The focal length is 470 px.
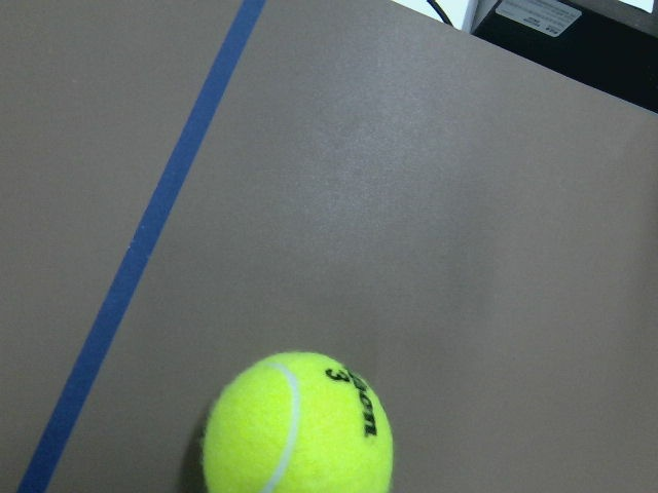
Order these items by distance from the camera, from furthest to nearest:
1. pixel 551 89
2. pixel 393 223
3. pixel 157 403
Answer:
pixel 551 89
pixel 393 223
pixel 157 403

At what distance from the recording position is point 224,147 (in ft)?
0.733

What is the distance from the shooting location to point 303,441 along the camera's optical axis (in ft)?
0.494

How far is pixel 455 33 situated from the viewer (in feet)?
0.828

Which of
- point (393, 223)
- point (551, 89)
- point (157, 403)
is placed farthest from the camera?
point (551, 89)

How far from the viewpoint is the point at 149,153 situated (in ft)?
0.714

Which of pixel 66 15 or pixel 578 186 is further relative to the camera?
pixel 578 186

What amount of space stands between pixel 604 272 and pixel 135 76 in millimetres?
252

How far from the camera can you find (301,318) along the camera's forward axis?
217 mm

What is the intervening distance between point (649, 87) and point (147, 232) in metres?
0.362

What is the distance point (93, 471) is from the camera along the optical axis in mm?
195

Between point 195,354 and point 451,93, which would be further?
point 451,93

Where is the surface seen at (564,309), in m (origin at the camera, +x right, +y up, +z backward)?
(0.119, -0.033, -0.239)

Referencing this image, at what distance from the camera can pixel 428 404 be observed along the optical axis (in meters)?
0.220

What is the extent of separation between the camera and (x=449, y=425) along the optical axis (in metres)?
0.221

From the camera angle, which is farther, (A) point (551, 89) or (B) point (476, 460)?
(A) point (551, 89)

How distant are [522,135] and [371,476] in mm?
186

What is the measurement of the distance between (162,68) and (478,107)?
15.9cm

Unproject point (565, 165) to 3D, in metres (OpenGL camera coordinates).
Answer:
(0.125, 0.042, -0.251)

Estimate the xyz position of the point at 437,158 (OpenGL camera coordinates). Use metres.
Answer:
(0.055, 0.044, -0.240)

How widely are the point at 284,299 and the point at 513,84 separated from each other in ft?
0.546

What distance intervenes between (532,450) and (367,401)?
111 mm

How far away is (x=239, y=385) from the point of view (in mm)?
172
